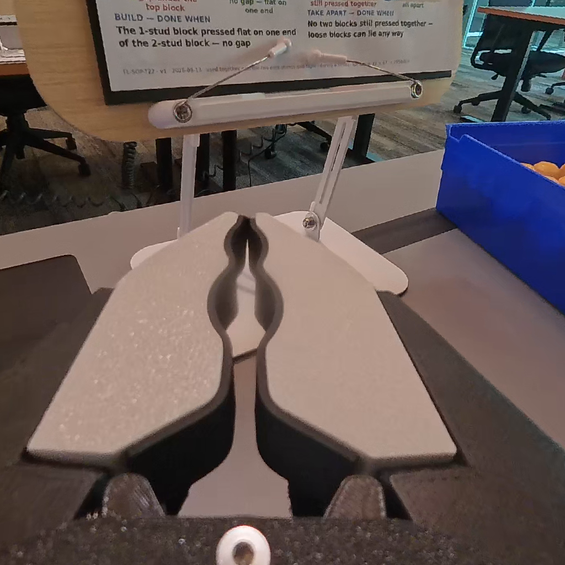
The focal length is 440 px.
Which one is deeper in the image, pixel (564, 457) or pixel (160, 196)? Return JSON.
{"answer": "pixel (160, 196)"}
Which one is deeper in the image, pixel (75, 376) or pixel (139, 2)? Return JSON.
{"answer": "pixel (139, 2)"}
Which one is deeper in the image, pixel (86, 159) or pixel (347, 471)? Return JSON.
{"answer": "pixel (86, 159)"}
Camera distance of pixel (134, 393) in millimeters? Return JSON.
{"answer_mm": 72}
